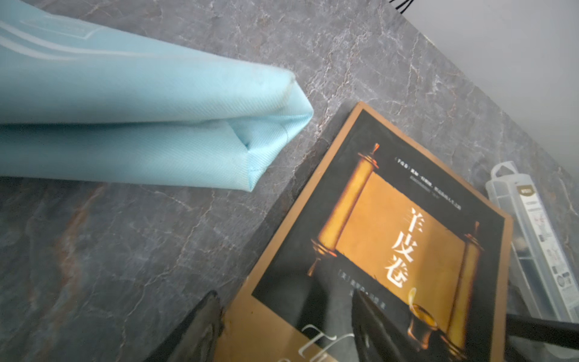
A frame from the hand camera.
Would the centre of the photo get closer to the brown-and-black book if the brown-and-black book were nudged slightly leftward?
yes
If the robot was trying to centre the brown-and-black book, did its aim overshoot to the right?
no
